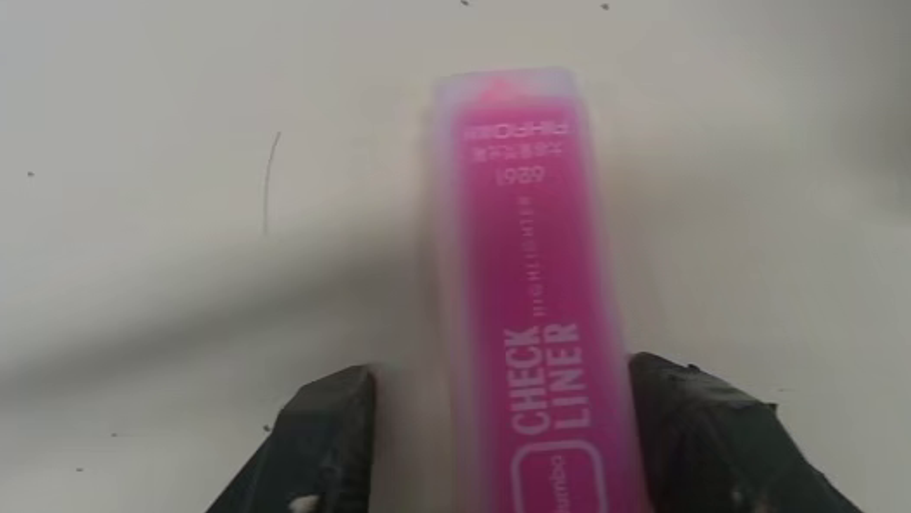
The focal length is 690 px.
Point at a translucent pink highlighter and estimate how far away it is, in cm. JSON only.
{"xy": [539, 415], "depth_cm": 8.6}
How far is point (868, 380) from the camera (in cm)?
10.1
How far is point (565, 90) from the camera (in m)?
0.102
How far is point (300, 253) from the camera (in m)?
0.110
